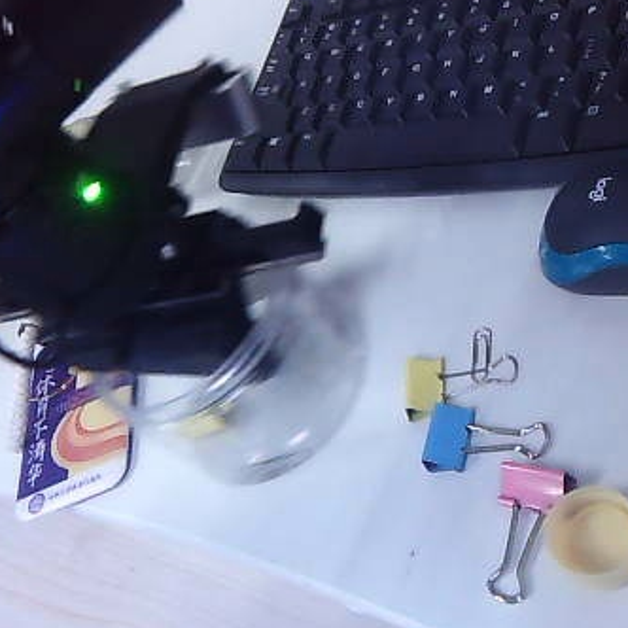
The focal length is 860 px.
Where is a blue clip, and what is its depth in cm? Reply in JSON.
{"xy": [447, 447], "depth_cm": 33.3}
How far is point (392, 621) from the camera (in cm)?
31.6
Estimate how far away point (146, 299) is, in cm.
31.6
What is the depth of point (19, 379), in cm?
49.6
